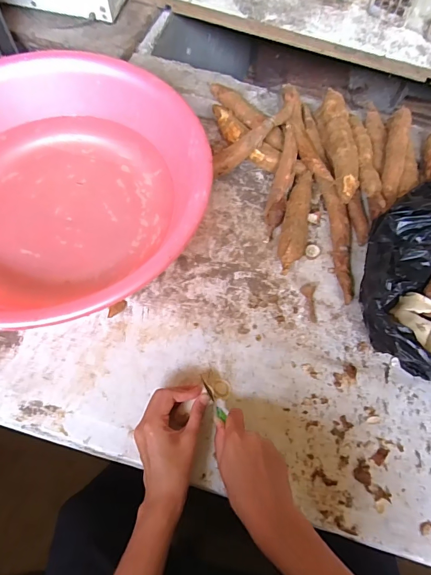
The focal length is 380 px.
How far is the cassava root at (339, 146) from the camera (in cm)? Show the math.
Opposite edges: (327, 91), (353, 197)
Real size ≈ 16.5 cm
Size in the image = √((353 - 327)² + (197 - 91)²) = 109 px
Depth = focal length · real size / size in the image = 380 · 16.5 / 109 = 57.5 cm
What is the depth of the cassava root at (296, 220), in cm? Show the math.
Opposite edges: (304, 170), (288, 270)
Real size ≈ 14.6 cm
Size in the image = √((304 - 288)² + (270 - 170)²) = 101 px
Depth = focal length · real size / size in the image = 380 · 14.6 / 101 = 54.9 cm
